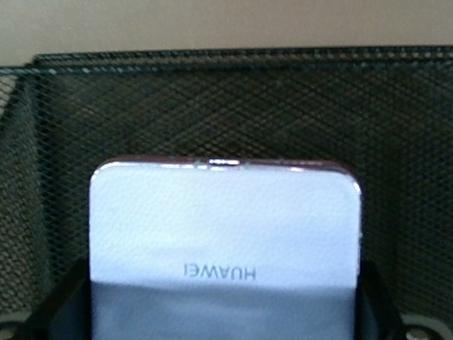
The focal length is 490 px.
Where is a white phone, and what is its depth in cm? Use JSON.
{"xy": [223, 261], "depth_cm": 13.3}
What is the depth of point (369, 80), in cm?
24.2
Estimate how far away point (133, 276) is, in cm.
13.6
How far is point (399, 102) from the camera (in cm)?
24.4
